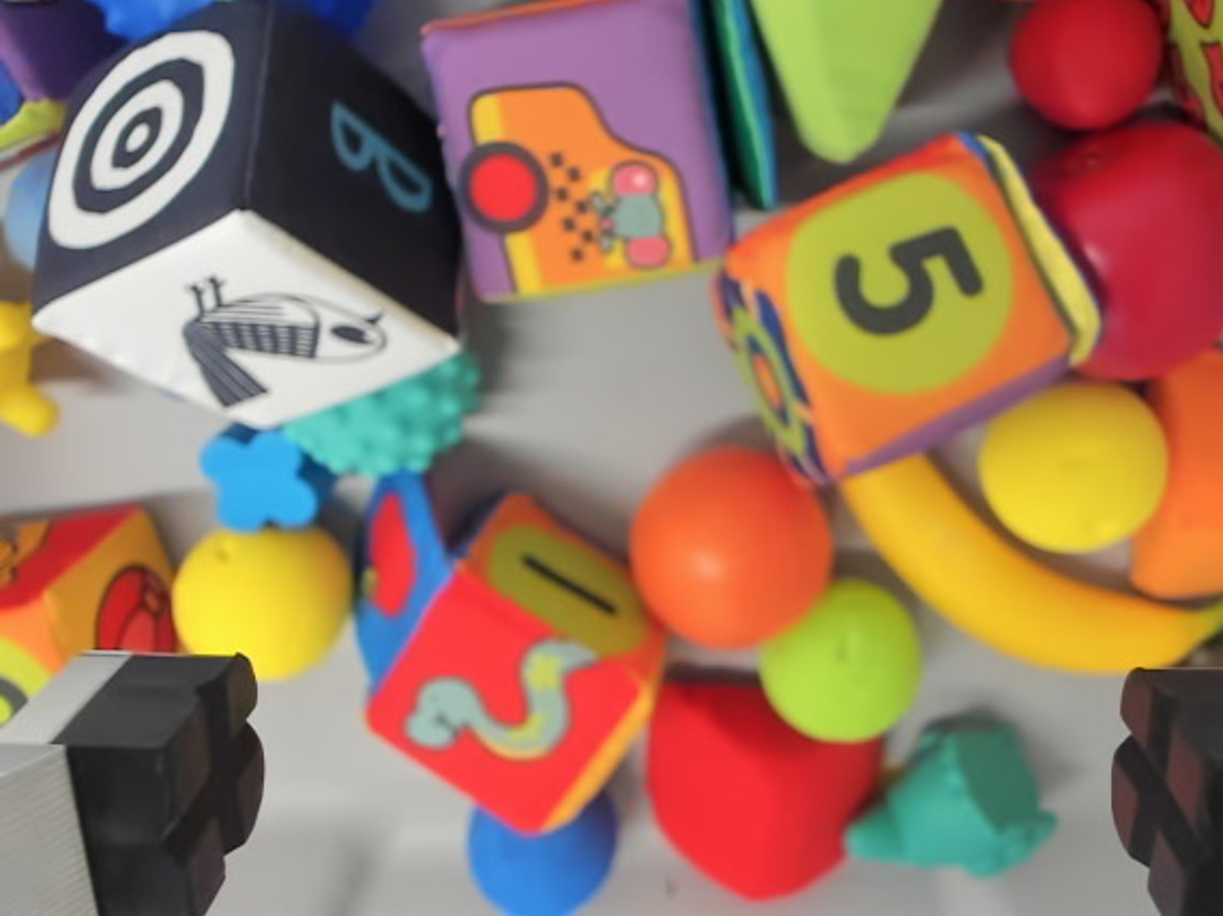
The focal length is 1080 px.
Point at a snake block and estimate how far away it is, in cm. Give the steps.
Location: (518, 691)
Opposite edges: (451, 781), (606, 557)
Size in the image = √((606 − 451)² + (781 − 557)²) = 272 px
Actual size ≈ 9.5 cm
Depth = focal length × actual size / size in the image = 1080 × 9.5 / 272 = 37.7 cm
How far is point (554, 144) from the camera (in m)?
0.300
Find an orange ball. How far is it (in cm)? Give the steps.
Location: (732, 545)
Opposite edges: (660, 480), (798, 618)
Size in the image = √((798 − 660)² + (618 − 480)²) = 195 px
Actual size ≈ 6.7 cm
Depth = focal length × actual size / size in the image = 1080 × 6.7 / 195 = 37.1 cm
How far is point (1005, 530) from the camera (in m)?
0.419
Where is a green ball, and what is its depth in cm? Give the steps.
Location: (842, 674)
Opposite edges: (788, 722), (908, 615)
Size in the image = √((908 − 788)² + (722 − 615)²) = 161 px
Actual size ≈ 5.9 cm
Depth = focal length × actual size / size in the image = 1080 × 5.9 / 161 = 39.6 cm
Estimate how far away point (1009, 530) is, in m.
0.419
